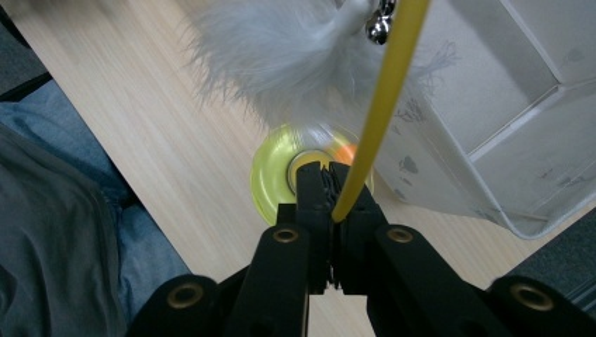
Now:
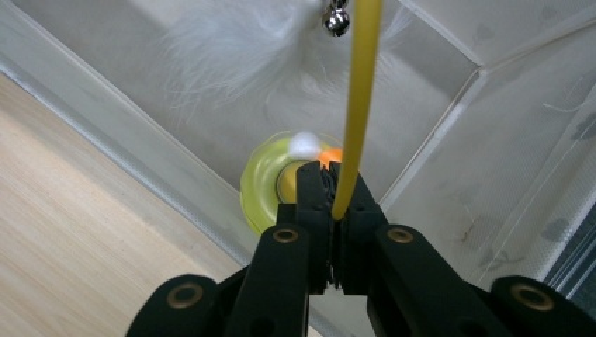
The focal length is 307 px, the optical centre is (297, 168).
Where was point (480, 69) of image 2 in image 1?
[559, 85]
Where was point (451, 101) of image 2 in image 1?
[530, 104]
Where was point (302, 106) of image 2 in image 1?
[414, 76]
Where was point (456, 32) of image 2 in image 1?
[550, 51]
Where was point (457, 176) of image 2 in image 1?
[534, 148]
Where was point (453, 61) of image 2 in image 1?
[540, 73]
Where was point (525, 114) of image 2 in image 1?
out of view
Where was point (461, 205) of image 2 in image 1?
[539, 161]
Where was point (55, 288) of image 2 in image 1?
[193, 161]
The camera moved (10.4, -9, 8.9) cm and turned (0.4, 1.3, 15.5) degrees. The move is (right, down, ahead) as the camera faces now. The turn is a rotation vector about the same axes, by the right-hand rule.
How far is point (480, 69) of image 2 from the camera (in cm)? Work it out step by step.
In image 1: (559, 85)
Lens distortion: small
Corrected for the turn = (559, 85) rotated by (-0.4, -1.3, -15.5) degrees = (516, 24)
Disparity in y = 24 − 69 = -45 px
Pixels from centre = 24 − 168 = -144 px
Depth = (focal length × move down − pixels from centre × move ahead) ÷ disparity = (307 × (-9) − (-144) × 8.9) ÷ (-45) = (-2763 − (-1281.6)) ÷ (-45) = -1481.4 ÷ (-45) = 32.9 cm
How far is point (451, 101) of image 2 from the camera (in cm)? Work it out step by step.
In image 1: (530, 104)
Lens distortion: small
Corrected for the turn = (530, 104) rotated by (-0.4, -1.3, -15.5) degrees = (494, 49)
Disparity in y = 49 − 101 = -52 px
Pixels from centre = 49 − 168 = -119 px
Depth = (focal length × move down − pixels from centre × move ahead) ÷ disparity = (307 × (-9) − (-119) × 8.9) ÷ (-52) = (-2763 − (-1059.1)) ÷ (-52) = -1703.9 ÷ (-52) = 32.8 cm
